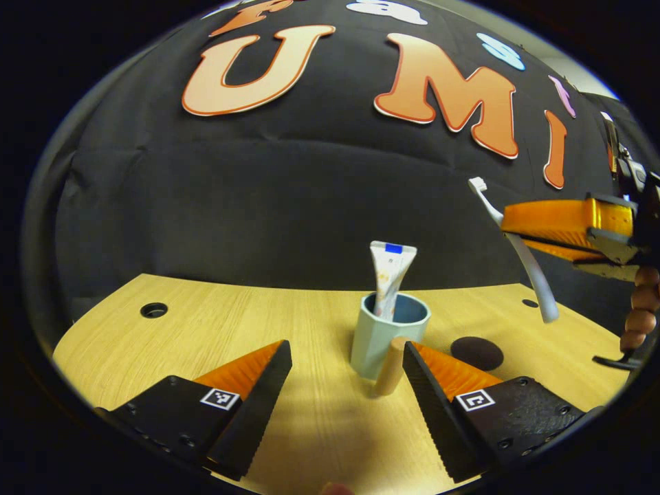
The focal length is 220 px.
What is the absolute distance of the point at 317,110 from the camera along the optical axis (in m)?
0.328

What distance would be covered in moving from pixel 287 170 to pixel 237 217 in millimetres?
140

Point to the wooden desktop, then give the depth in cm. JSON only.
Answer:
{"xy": [234, 331], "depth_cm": 30.1}

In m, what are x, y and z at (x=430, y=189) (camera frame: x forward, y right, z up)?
(0.401, 0.203, 0.136)

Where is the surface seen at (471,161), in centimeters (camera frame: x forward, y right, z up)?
(37.9, 31.0, 22.1)

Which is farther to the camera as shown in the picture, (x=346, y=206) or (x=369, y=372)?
(x=346, y=206)

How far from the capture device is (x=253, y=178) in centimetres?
37.2

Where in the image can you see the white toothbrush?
(526,265)

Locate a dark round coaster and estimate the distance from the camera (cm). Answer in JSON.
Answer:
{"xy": [476, 353], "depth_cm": 25.3}

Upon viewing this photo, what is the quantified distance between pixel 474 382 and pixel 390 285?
0.153 metres

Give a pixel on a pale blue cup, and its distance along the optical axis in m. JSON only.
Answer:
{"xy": [378, 340], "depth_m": 0.205}

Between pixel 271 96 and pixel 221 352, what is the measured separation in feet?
1.598

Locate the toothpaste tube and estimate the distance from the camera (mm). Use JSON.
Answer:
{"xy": [392, 275], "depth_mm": 219}

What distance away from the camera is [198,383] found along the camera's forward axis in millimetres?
69

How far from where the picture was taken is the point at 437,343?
291mm

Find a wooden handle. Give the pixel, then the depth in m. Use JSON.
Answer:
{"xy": [390, 368], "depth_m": 0.168}

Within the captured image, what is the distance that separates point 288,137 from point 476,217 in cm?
45.3

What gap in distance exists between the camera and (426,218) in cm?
42.7

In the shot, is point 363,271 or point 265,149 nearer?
point 265,149

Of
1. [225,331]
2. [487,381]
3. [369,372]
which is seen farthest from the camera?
[225,331]

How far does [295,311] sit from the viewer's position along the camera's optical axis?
1.263ft

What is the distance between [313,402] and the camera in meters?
0.184

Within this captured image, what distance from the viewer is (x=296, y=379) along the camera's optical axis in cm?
21.9
